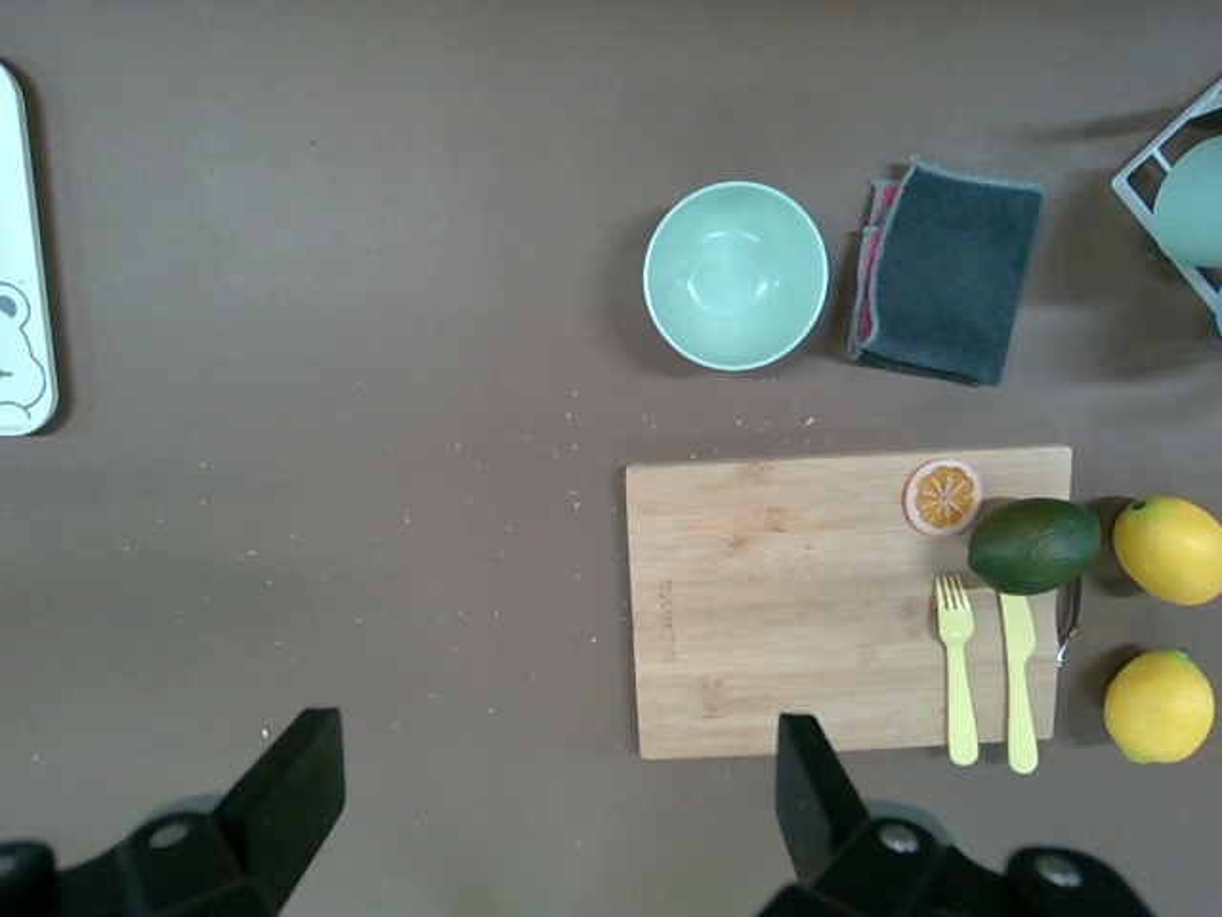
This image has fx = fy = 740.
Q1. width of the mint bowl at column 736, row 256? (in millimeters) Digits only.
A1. 120

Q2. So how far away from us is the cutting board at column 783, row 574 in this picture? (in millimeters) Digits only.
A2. 559

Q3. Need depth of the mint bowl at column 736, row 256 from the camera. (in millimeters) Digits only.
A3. 514

